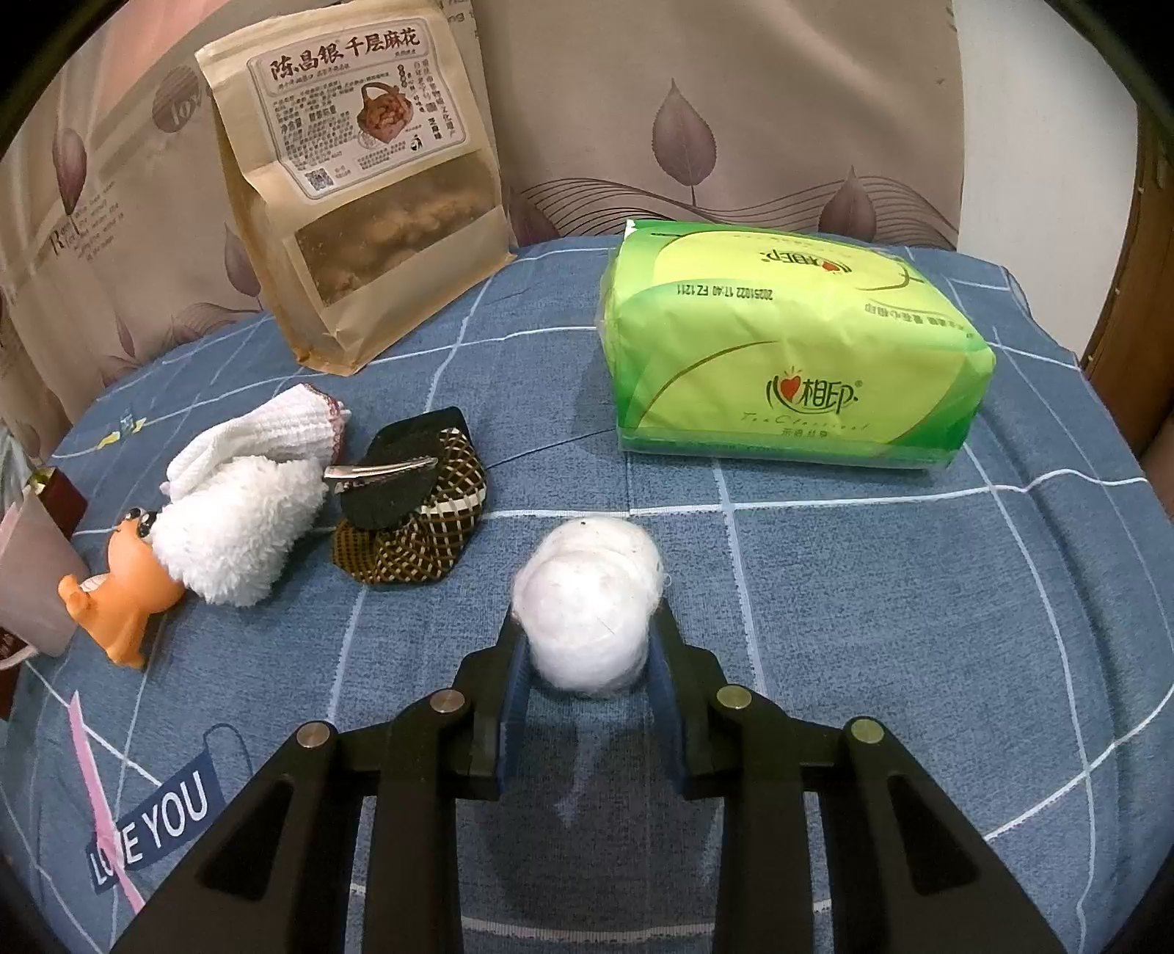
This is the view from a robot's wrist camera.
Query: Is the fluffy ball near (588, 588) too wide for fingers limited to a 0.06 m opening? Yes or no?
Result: No
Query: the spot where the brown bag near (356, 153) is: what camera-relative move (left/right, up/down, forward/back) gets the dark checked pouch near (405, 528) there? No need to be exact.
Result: 0.07 m left, 0.21 m up and 0.04 m forward
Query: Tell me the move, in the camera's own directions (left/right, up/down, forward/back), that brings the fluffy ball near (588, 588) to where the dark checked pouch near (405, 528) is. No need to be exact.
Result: 0.06 m left, 0.01 m up and 0.04 m forward
